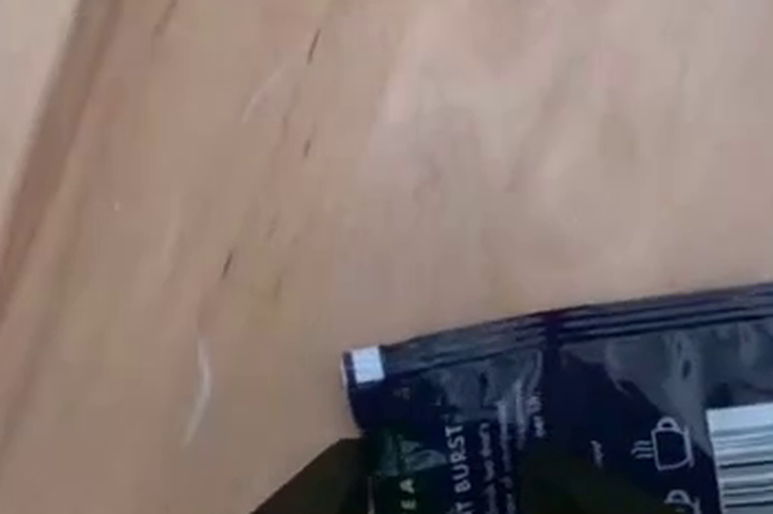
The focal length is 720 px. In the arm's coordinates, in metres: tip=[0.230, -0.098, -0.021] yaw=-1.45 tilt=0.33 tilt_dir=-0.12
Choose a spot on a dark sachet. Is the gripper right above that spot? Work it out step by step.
Dark sachet: pixel (687, 388)
Where the gripper would land: (446, 474)
Offset right in the image ≈ 0.029 m
Offset up in the image ≈ 0.014 m
Image right, in the arm's axes = (cos(yaw), sin(yaw)) = (cos(-1.45), sin(-1.45)) = (0.121, -0.993)
Image up, in the arm's axes = (-sin(yaw), cos(yaw)) = (0.993, 0.121)
Move = offset right × image right + offset up × image up = 0.029 × (0.121, -0.993) + 0.014 × (0.993, 0.121) = (0.017, -0.027) m
Target = tip + move = (0.230, -0.098) + (0.017, -0.027) = (0.247, -0.125) m
Distance to move = √(0.017² + (-0.027)²) = 0.032 m
Lined up (within 0.02 m)? 0.032 ≥ 0.02, so no
